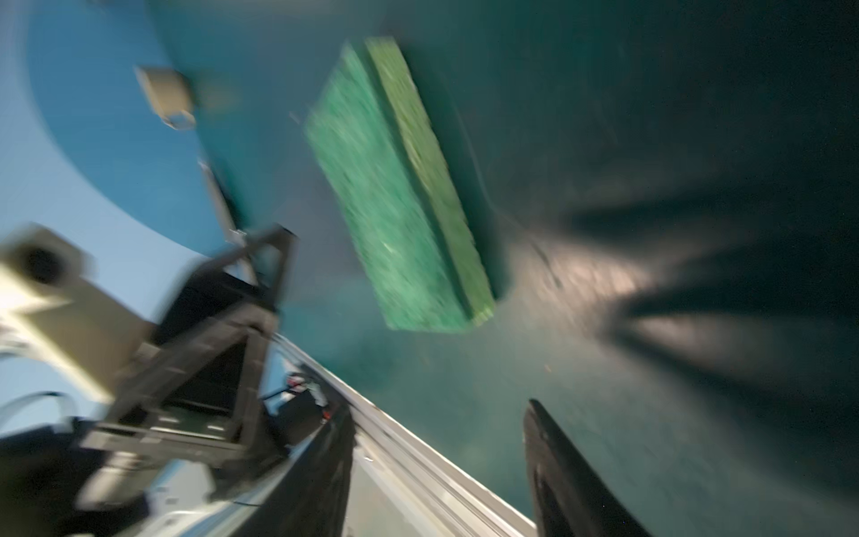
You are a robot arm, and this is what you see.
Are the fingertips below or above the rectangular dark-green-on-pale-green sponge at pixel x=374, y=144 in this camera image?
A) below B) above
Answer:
A
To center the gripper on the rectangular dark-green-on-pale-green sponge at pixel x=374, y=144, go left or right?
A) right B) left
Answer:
B
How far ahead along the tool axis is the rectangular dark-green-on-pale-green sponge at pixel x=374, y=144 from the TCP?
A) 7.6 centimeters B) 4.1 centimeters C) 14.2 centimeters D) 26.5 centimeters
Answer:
A
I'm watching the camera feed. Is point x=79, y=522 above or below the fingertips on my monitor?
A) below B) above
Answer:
A
